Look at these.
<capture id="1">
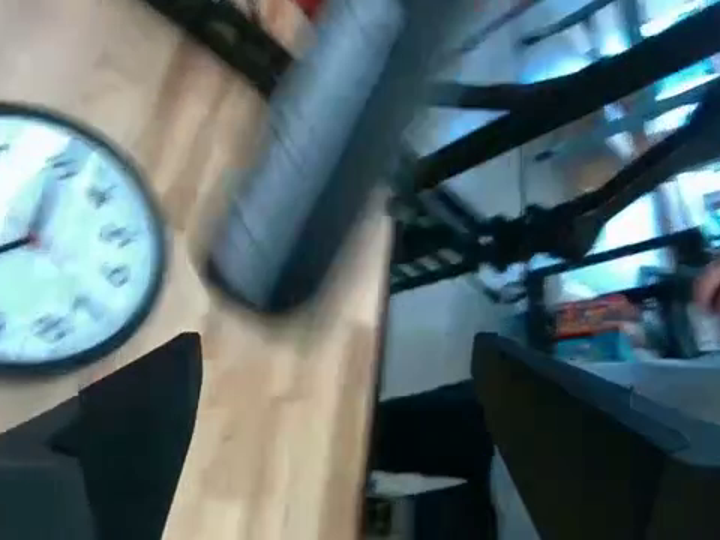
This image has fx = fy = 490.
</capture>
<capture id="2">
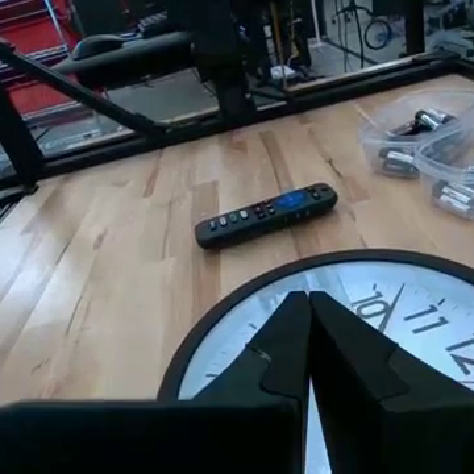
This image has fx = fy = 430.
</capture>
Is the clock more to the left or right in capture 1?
left
